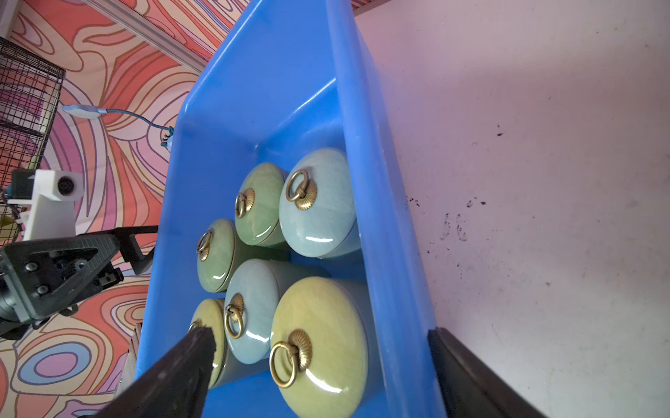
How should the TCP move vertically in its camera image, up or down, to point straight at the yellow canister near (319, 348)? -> Down.
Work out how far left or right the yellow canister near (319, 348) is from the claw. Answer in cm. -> Left: 0.4 centimeters.
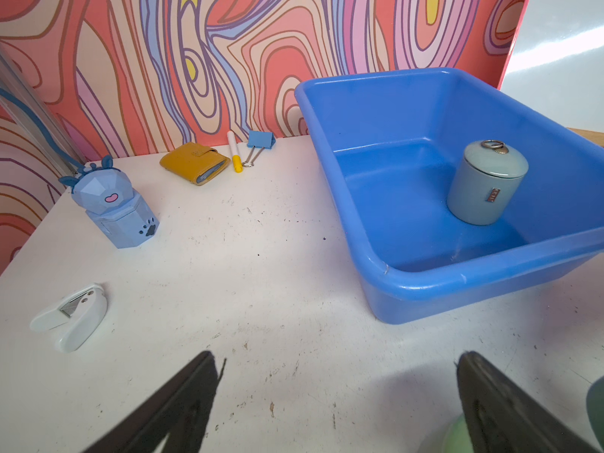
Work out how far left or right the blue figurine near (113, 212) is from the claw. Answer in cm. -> Left: 27.9 centimeters.
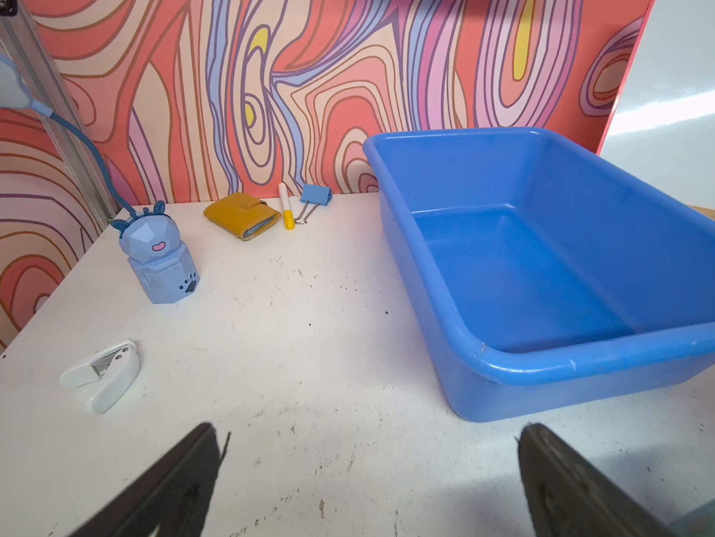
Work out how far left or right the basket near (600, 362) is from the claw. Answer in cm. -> Right: 13.9 centimeters.
